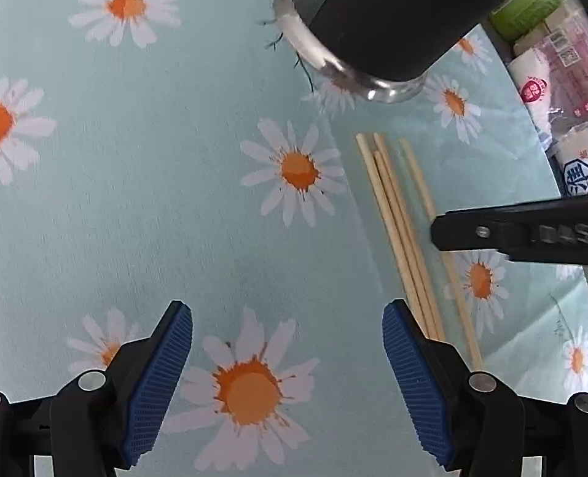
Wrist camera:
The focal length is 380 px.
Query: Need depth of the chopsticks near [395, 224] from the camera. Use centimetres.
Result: The depth is 20 cm.
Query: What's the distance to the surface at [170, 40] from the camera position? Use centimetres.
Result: Around 17 cm.
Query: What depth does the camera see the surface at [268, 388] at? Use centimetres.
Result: It's 15 cm away.
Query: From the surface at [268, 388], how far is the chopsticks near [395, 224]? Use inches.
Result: They're about 4 in apart.
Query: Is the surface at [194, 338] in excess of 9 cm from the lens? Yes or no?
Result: yes
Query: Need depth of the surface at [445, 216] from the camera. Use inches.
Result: The surface at [445, 216] sits about 7 in away.
